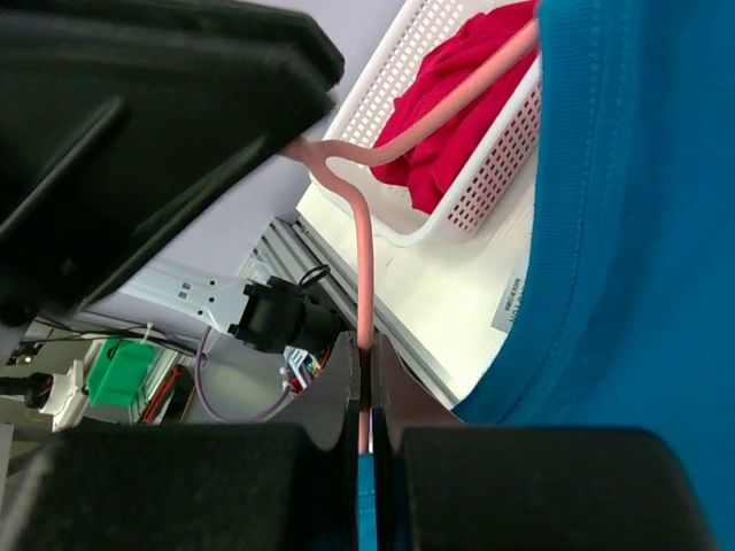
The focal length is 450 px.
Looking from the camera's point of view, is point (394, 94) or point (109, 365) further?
point (109, 365)

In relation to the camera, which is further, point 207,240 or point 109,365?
point 109,365

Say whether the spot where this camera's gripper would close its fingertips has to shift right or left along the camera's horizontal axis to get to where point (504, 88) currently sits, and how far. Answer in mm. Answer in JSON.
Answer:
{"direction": "right", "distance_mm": 126}

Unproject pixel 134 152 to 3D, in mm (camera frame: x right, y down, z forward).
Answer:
(-46, -25, 87)

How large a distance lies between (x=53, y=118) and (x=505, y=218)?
0.453 metres

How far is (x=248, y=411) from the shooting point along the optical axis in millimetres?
703

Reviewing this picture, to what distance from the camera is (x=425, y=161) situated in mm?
492

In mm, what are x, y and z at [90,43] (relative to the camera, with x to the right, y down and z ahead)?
(-49, -41, 77)

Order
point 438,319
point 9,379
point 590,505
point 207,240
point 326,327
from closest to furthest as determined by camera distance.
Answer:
point 590,505
point 438,319
point 326,327
point 207,240
point 9,379

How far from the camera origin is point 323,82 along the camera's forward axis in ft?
0.293

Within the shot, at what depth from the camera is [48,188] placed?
0.094m

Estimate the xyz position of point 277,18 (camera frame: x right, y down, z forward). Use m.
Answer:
(-0.018, -0.050, 0.086)

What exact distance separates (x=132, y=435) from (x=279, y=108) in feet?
0.208

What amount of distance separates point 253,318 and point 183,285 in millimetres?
84

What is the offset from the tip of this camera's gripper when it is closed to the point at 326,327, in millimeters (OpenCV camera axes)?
(-57, 42, 437)

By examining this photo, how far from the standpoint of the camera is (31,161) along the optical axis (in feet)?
0.294

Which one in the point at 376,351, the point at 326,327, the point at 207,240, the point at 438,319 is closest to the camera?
the point at 376,351

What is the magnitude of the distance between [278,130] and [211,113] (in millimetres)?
12

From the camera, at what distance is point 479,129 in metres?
0.419

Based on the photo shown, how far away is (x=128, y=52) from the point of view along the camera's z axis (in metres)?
0.077

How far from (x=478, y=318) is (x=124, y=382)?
875 mm

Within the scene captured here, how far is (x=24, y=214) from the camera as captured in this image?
0.100 m

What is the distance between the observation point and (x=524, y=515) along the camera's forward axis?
0.097 feet

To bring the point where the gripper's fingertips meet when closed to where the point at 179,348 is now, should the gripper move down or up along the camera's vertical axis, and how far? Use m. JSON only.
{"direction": "down", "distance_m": 0.108}

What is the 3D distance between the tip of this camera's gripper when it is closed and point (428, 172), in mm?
367

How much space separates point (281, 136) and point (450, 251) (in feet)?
1.491

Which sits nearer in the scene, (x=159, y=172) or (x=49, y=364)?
(x=159, y=172)
